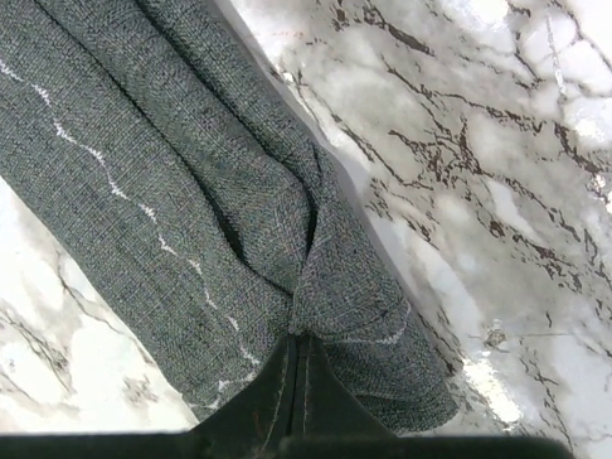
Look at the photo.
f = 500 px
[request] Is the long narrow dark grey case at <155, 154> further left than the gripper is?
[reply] Yes
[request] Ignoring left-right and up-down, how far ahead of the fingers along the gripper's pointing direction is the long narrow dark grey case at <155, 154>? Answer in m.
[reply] 0.04 meters
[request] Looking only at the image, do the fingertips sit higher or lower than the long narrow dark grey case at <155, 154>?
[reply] Lower
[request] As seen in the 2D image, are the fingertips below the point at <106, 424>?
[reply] No
